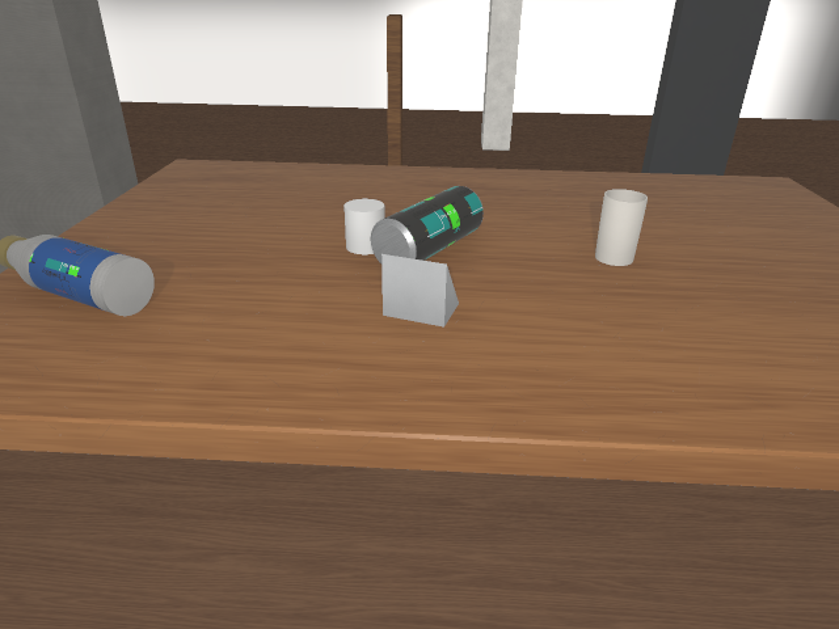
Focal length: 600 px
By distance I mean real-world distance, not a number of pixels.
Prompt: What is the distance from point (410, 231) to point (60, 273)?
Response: about 11.4 in

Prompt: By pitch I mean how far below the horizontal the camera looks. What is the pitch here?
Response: about 29 degrees

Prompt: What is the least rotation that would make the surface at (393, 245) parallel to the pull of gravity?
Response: about 0 degrees

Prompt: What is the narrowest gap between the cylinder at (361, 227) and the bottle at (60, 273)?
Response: about 7.5 in

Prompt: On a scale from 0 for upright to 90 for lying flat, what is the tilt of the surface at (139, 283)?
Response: about 0 degrees

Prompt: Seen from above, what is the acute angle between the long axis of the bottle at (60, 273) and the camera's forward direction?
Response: about 64 degrees

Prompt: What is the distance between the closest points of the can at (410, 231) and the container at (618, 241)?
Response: about 4.7 in

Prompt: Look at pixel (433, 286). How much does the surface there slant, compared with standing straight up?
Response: about 0 degrees

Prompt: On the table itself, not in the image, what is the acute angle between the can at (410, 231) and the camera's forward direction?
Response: about 34 degrees

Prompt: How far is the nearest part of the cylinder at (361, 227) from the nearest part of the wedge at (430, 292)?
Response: about 3.6 in

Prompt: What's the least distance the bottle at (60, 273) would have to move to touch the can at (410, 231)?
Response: about 7.6 in

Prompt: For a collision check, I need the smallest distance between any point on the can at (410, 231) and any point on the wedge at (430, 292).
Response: about 1.3 in

